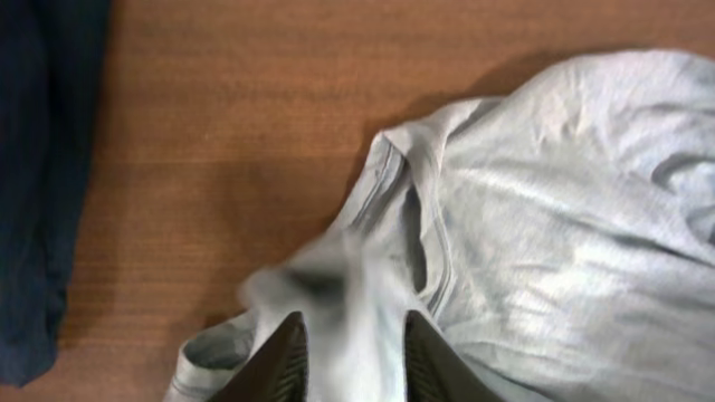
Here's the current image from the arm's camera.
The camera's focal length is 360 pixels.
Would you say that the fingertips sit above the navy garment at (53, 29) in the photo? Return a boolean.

False.

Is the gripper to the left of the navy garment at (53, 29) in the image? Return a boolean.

false

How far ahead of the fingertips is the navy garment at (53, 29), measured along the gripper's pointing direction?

Still 144 millimeters.

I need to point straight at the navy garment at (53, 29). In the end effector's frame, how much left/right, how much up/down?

Move the gripper 165 millimeters left and 70 millimeters up.

